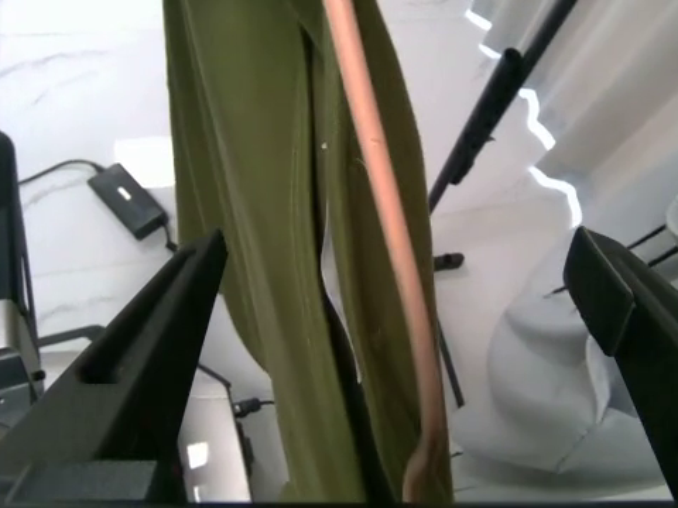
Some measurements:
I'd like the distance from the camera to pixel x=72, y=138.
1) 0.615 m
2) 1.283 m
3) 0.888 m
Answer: 2) 1.283 m
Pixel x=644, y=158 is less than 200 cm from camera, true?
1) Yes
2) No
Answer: 1) Yes
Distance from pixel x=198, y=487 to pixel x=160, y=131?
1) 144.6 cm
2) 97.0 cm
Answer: 2) 97.0 cm
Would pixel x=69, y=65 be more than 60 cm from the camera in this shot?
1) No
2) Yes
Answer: 2) Yes
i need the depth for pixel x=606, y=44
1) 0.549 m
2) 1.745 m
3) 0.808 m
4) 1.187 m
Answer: 4) 1.187 m
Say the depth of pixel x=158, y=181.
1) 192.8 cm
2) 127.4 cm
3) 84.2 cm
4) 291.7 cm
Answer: 2) 127.4 cm
